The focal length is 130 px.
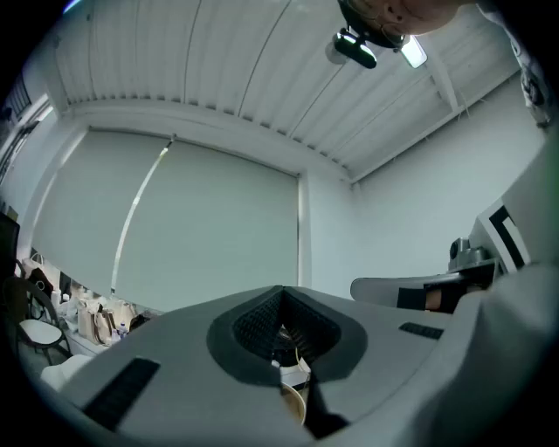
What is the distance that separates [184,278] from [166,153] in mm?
1324

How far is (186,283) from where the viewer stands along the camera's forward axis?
2.848 feet

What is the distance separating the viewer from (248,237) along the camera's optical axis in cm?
123.2

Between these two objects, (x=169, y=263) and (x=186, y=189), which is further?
(x=186, y=189)

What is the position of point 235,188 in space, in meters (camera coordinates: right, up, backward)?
(-0.492, 0.357, -1.328)

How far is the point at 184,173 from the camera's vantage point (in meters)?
1.121

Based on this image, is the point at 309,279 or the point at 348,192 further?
the point at 348,192

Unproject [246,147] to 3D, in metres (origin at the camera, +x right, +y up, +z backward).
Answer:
(-0.421, 0.895, -1.427)

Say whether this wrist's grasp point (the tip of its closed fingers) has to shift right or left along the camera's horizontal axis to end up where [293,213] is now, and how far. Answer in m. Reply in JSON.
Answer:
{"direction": "right", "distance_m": 0.124}

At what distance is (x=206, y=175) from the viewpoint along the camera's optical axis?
1224mm

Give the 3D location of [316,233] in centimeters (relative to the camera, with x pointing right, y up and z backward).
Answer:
(36.5, -12.4, -136.1)

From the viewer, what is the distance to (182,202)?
104.4 centimetres

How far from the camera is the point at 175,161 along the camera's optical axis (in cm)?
110.8

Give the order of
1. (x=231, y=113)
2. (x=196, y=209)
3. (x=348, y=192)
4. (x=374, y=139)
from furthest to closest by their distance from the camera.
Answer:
(x=348, y=192)
(x=374, y=139)
(x=231, y=113)
(x=196, y=209)

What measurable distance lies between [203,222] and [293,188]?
3.765 ft

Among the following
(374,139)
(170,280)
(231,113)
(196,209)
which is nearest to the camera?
(170,280)

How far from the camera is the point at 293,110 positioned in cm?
124.6

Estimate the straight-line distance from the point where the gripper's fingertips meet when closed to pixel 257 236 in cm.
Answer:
119.6

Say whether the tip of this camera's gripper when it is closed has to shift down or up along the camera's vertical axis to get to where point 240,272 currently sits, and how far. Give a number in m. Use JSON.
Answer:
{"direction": "down", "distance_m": 0.399}

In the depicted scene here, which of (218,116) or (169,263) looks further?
(218,116)

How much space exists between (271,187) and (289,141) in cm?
64.8

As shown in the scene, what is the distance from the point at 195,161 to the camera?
1205 millimetres

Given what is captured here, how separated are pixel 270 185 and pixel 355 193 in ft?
4.695

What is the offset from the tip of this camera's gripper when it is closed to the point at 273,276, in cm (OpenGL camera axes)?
(-8.6, -47.5, -110.7)

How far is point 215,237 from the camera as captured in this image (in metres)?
1.092

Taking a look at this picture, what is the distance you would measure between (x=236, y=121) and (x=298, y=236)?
150.9 cm

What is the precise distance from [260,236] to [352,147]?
70.58 inches
